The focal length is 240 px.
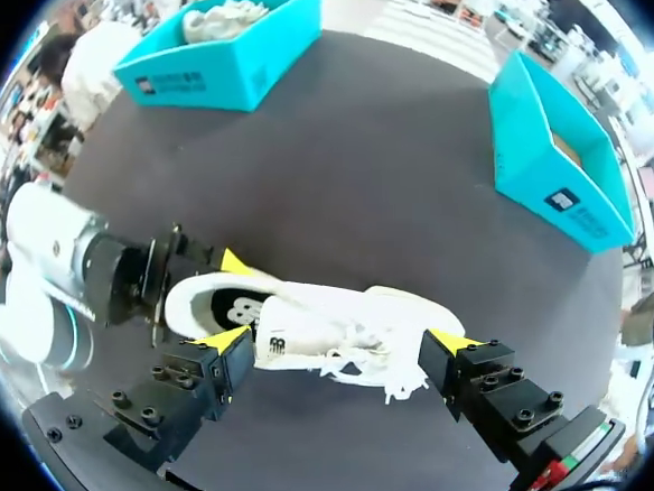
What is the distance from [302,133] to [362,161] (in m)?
0.10

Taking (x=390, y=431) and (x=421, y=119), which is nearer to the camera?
(x=390, y=431)

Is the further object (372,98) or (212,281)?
(372,98)

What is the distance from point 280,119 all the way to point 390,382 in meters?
0.37

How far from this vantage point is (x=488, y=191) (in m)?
0.30

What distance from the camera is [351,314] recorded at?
0.572 feet

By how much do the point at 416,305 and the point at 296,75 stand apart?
41.7 centimetres

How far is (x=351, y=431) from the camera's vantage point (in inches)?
8.95

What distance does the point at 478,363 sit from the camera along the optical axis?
6.0cm

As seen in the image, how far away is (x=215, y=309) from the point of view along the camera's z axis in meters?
0.22

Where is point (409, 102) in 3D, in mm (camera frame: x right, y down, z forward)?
(138, -245, 332)

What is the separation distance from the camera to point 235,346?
0.09 m

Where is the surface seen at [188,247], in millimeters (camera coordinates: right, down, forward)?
(-141, 2, 211)

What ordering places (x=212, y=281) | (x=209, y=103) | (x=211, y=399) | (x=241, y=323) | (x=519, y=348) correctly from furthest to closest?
(x=209, y=103)
(x=519, y=348)
(x=241, y=323)
(x=212, y=281)
(x=211, y=399)

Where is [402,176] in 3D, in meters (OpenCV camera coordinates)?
(0.102, -0.094, 0.300)

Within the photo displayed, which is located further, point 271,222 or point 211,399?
point 271,222

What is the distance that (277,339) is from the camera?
0.538ft

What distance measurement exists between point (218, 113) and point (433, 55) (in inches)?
19.13

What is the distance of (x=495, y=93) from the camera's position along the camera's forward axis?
12.44 inches

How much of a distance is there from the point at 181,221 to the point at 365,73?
0.40 metres

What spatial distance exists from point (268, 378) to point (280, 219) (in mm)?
196

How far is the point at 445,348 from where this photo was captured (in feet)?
0.27

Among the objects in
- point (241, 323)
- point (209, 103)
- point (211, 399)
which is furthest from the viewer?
point (209, 103)
